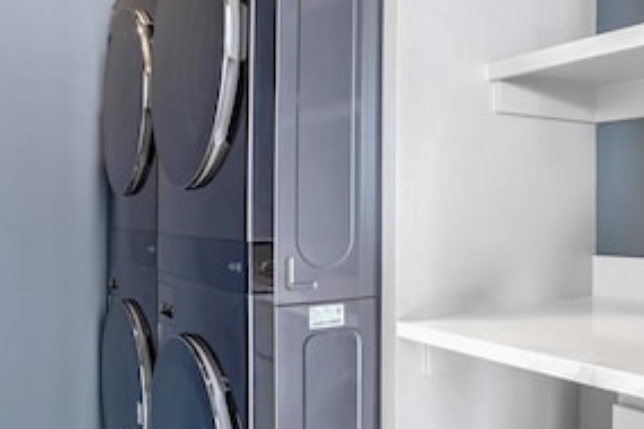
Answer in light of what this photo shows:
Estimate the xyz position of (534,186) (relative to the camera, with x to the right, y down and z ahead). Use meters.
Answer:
(0.54, -0.07, 1.62)

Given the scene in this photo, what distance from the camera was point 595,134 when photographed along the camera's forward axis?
174 centimetres

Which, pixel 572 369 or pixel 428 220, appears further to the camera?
pixel 428 220

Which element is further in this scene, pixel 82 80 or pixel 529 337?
pixel 82 80

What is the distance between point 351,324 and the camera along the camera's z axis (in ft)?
4.65

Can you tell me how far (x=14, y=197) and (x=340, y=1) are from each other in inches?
68.7

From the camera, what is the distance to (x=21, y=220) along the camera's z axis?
2687 mm

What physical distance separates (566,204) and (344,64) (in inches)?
28.2

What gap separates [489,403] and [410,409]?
0.23 metres

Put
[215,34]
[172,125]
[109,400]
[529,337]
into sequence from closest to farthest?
[529,337] → [215,34] → [172,125] → [109,400]

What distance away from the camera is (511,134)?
1573 mm

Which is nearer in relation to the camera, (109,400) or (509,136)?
(509,136)

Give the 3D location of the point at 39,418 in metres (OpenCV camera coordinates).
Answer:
(-1.00, 0.75, 2.71)

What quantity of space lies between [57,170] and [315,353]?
67.4 inches

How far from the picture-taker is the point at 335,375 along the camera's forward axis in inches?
55.1

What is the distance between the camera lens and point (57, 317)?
2736 millimetres

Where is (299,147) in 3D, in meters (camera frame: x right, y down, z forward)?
(-0.04, -0.13, 1.34)

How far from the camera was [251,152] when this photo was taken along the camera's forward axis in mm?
1302

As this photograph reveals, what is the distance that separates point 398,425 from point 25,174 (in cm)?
186

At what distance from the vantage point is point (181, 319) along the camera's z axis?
168 centimetres

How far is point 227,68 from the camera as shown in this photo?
134cm

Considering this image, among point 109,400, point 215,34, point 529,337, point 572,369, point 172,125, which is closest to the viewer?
point 572,369

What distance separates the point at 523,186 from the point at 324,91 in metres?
0.57
